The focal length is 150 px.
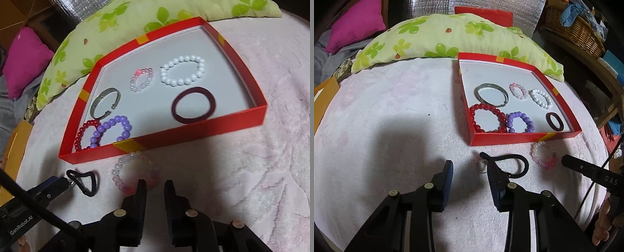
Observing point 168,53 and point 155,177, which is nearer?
point 155,177

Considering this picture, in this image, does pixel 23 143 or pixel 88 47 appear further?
pixel 23 143

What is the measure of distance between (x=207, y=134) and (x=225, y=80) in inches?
3.14

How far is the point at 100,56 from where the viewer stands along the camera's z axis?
365 millimetres

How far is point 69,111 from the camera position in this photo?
327 mm

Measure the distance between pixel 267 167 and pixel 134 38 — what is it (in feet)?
1.221

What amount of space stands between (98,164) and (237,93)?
0.622 feet

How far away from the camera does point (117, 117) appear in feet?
0.660

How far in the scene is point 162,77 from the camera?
20.6cm

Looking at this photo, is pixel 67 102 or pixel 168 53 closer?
pixel 168 53

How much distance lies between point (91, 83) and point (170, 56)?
0.177 metres

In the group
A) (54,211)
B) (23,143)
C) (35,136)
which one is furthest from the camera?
(23,143)

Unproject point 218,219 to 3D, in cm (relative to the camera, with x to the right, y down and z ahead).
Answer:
(5.2, 7.3, 9.7)

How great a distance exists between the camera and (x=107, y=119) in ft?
0.724

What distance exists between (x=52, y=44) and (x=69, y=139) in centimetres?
85.4

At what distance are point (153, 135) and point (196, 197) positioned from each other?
6.7cm

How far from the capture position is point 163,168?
0.144 meters

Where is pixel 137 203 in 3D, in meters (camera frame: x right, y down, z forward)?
(-0.010, 0.047, 0.085)

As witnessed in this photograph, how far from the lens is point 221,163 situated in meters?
0.122

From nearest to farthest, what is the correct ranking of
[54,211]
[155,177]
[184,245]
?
[184,245]
[155,177]
[54,211]

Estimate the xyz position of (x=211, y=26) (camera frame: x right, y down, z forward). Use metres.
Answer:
(0.094, -0.171, 0.205)

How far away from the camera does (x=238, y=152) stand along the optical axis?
120 mm

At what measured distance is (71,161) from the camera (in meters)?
0.199
